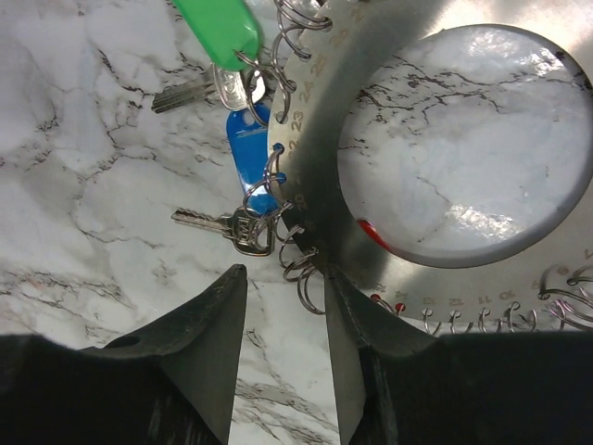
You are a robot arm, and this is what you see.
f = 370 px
how far left-right is the blue key near (247, 138) relative to the hand
=> Measured sideways from the fingers, the position of the blue key near (247, 138) is 0.015m left.
How far do I shift left or right to line up with the green-tagged key near (225, 27)?
=> The off-center distance of the green-tagged key near (225, 27) from the gripper centerline is 0.021m left.
Would the blue key near (247, 138) remain out ahead of the end effector after it moves 0.02m forward?
=> yes
How deep is the green-tagged key near (225, 27) relative to the fingertips, in the gripper's pointing direction?
=> Depth-wise, along the approach, the green-tagged key near (225, 27) lies in front of the fingers by 0.062m.
